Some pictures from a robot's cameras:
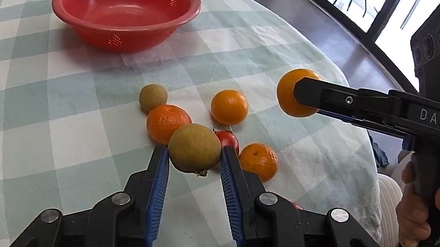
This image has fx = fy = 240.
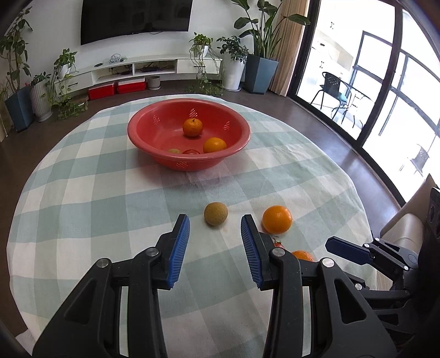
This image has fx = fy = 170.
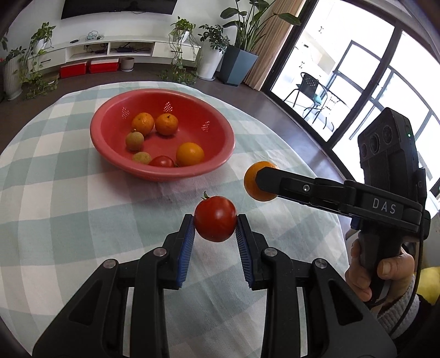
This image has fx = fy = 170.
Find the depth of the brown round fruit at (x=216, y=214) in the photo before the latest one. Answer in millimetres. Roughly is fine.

Roughly 189 mm

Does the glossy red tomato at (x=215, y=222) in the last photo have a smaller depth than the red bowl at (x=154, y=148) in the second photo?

Yep

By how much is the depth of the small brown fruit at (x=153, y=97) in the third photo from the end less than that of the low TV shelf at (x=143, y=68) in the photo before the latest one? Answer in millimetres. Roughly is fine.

1396 mm

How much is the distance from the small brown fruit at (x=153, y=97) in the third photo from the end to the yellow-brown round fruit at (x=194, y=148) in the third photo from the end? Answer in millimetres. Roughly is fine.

Roughly 118 mm

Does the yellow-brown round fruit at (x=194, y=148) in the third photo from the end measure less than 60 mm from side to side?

Yep

